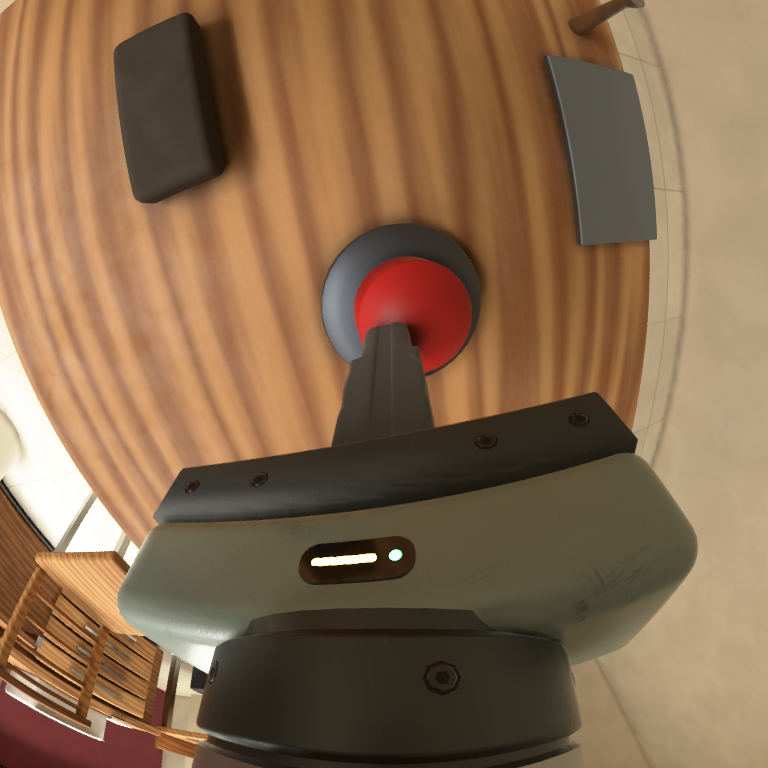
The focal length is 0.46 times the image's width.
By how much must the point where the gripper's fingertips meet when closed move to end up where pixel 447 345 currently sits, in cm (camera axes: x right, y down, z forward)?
(3.2, -0.1, 0.7)

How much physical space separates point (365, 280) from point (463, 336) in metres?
0.07

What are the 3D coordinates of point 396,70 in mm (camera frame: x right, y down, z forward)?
(8, -207, 166)

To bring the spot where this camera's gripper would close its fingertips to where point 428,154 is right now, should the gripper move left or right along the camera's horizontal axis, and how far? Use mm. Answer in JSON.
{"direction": "right", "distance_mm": 26}

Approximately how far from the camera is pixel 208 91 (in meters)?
0.14

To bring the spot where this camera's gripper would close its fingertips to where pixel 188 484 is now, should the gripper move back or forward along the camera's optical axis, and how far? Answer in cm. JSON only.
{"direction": "back", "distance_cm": 10.7}

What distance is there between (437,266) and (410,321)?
0.04 m

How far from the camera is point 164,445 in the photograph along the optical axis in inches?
10.05

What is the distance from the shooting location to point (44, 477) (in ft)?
3.59

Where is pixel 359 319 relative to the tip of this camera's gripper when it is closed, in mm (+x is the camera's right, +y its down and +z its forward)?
(-17, -15, 6)

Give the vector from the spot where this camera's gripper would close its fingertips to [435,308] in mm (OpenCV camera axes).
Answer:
(23, -19, -7)

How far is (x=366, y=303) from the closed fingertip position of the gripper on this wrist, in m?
0.03

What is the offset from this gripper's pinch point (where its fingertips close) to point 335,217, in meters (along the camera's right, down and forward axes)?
(-0.035, -0.086, 0.022)

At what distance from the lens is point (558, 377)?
285 mm

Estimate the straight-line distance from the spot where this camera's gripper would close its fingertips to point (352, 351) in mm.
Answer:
51

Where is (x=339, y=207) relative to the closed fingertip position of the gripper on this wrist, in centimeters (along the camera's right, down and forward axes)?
(-3.2, -9.3, 1.9)

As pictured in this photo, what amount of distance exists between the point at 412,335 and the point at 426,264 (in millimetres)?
40

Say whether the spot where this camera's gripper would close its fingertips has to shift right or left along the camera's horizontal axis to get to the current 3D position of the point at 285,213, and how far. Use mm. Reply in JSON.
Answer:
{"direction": "left", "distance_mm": 66}

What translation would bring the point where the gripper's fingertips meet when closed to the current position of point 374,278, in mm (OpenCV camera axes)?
(-9, -37, -1)

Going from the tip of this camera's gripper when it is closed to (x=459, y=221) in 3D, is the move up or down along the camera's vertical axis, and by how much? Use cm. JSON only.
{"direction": "up", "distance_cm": 9.1}
